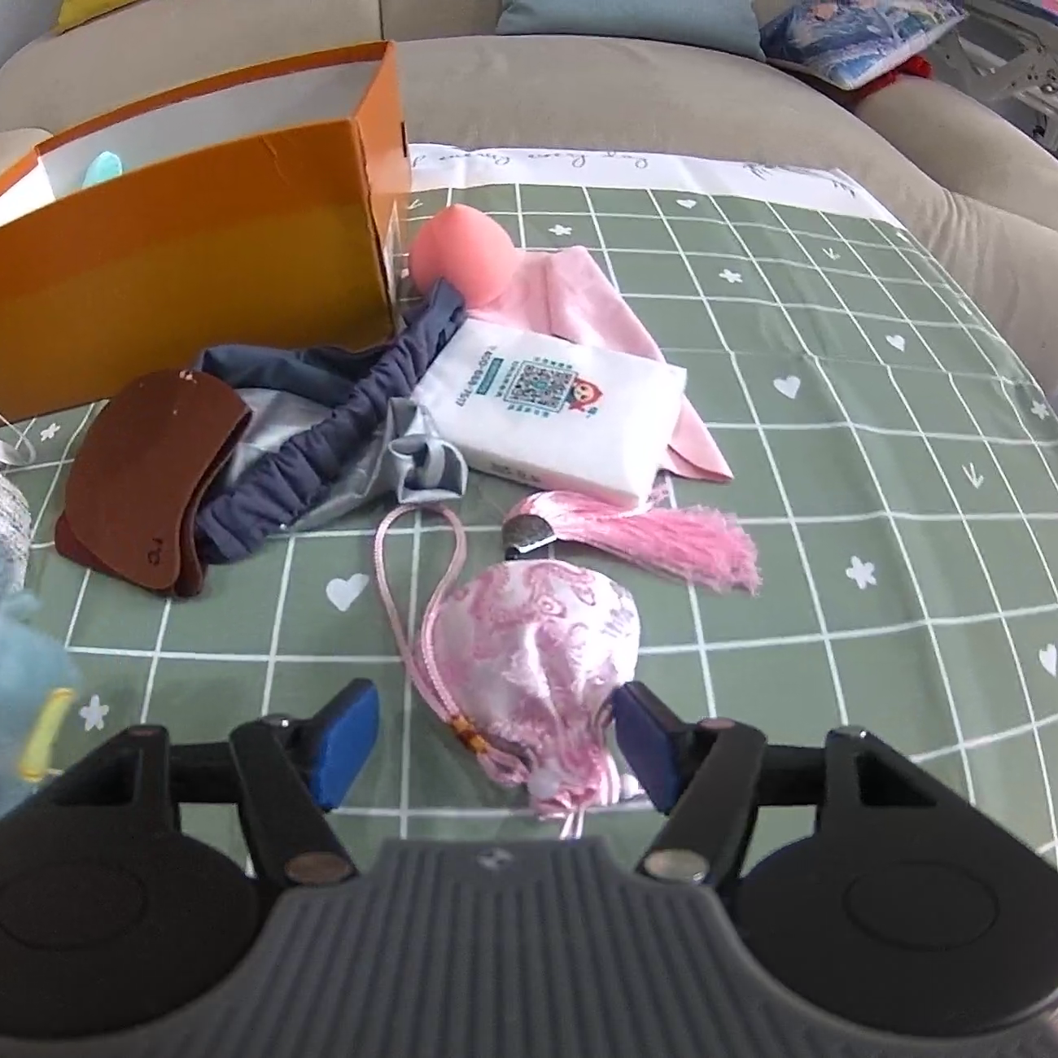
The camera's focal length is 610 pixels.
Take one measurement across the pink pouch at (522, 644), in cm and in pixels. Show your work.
True size: about 5.9 cm
Edges: (439, 716), (603, 575)
Size in the image = sqrt((603 - 439)^2 + (716 - 575)^2) = 216 px
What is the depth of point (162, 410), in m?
0.20
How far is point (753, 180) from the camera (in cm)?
38.4
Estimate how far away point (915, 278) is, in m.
0.31
